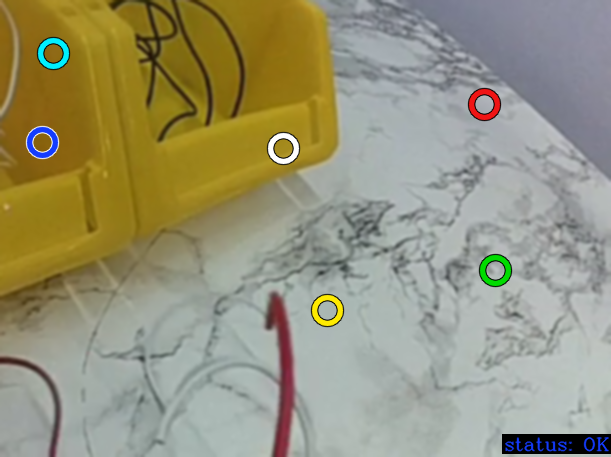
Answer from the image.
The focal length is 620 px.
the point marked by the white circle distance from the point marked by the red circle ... 29.4 cm
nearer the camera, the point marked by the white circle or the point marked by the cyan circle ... The point marked by the cyan circle
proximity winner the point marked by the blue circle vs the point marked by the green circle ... The point marked by the blue circle
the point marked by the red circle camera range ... 49.1 cm
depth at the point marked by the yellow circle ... 25.1 cm
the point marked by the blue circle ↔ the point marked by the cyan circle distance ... 3.3 cm
